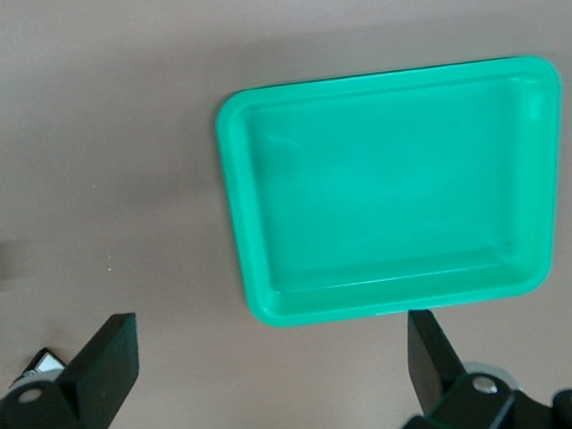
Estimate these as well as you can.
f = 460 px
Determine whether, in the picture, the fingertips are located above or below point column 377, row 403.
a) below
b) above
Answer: b)
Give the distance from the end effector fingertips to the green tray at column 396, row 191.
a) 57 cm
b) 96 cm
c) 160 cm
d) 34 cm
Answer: d)
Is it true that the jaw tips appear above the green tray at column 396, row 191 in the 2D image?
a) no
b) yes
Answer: a)
